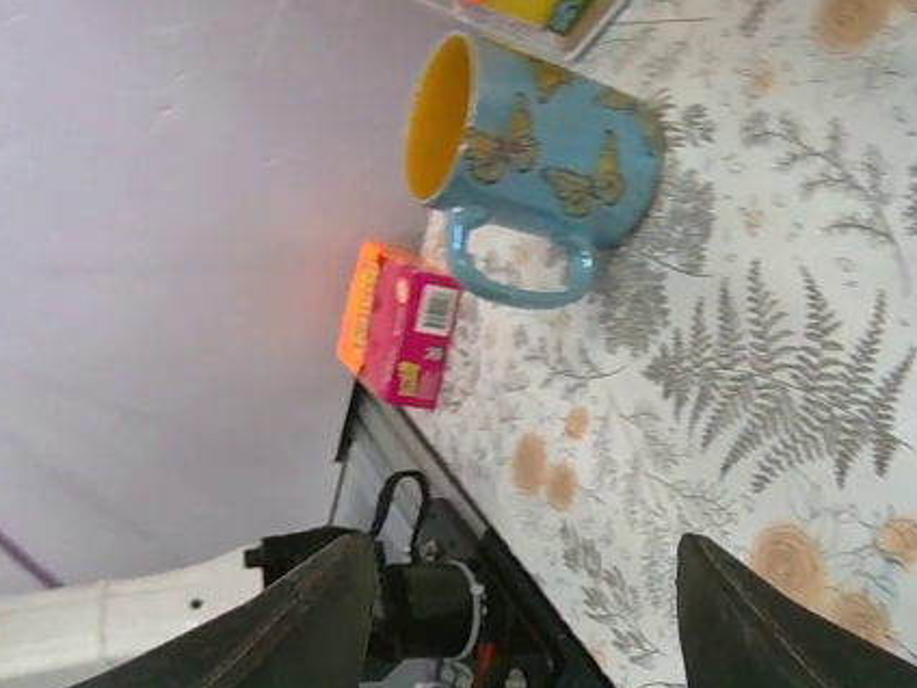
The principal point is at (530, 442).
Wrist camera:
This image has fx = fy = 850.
How far is the mug from the closed-fingertip point along each camera axis (x right, y down, z forward)? Report x, y, z in millimetres, measured from the fingertips. -> (-5, -161, 253)
Could you work out the 3D offset from the gripper's fingertips to the handle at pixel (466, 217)? Three numbers please, in millimetres, along the camera axes: x right, y down, z forward. -> (-31, -131, 273)
